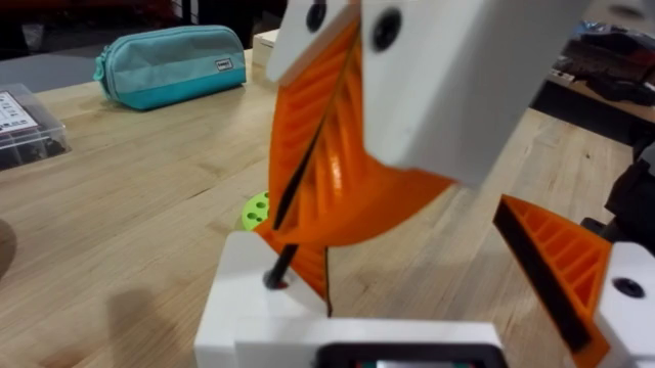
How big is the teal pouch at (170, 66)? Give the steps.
True size ≈ 22.3 cm
Endpoints: (96, 79), (244, 54)
Apparent size = √((244 - 96)² + (79 - 54)²) = 150 px
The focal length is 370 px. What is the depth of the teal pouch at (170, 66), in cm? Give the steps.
Distance = focal length × true size / apparent size = 370 × 22.3 / 150 = 55.0 cm
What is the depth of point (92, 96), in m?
0.54
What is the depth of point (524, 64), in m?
0.06
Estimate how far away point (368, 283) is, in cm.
35.6
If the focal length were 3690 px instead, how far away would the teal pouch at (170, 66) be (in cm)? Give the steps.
Distance = focal length × true size / apparent size = 3690 × 22.3 / 150 = 548.6 cm
